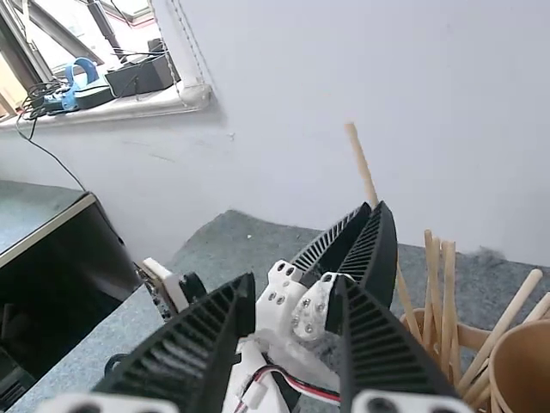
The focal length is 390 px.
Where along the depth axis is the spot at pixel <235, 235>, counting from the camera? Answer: 73.6 centimetres
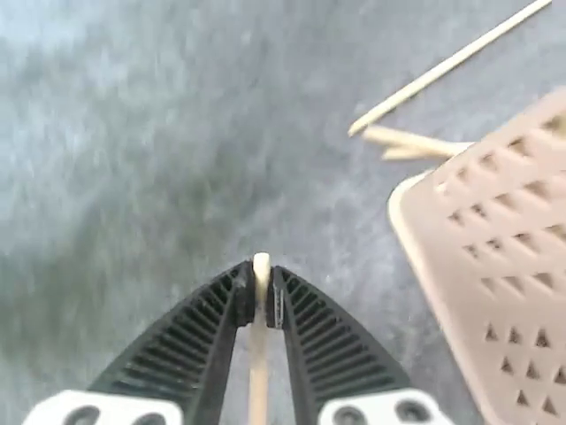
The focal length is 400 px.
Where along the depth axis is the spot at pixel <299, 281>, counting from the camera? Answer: 12.8 centimetres
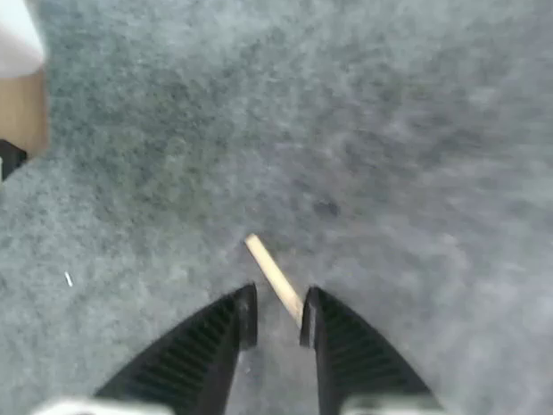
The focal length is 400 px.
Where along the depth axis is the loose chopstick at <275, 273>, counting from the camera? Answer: 14.8 centimetres
